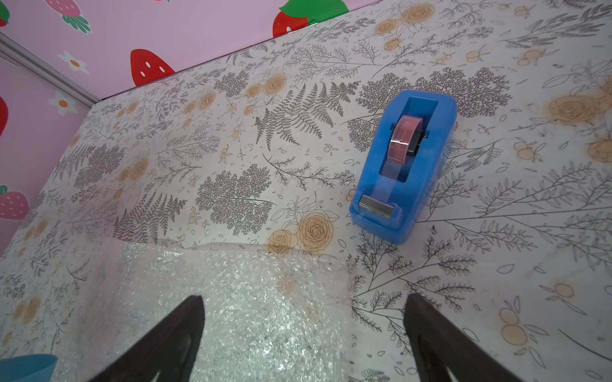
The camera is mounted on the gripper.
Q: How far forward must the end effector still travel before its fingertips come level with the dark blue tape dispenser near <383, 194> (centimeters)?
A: That'd be 9.4 centimeters.
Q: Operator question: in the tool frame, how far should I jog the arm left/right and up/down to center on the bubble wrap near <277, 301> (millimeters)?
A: Move 25 millimeters left and 97 millimeters down.
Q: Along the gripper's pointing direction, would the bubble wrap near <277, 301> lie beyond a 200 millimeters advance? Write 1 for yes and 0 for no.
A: 0
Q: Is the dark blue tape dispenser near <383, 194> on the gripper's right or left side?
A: Confirmed: right.
